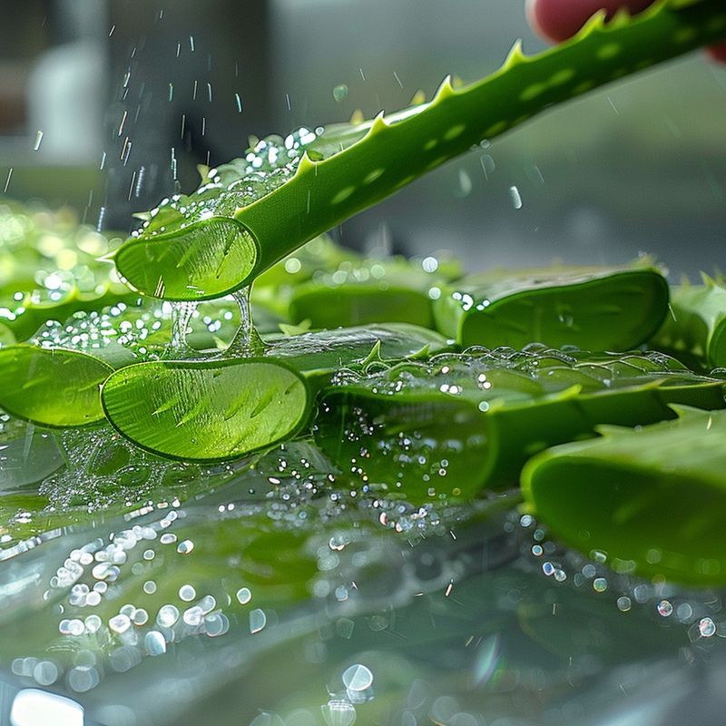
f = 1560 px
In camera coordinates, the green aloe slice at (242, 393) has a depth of 0.457 meters.
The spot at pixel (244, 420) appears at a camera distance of 0.460 meters.
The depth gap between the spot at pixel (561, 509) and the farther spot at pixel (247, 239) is 0.068 meters.
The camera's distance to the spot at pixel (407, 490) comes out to 0.452 meters.
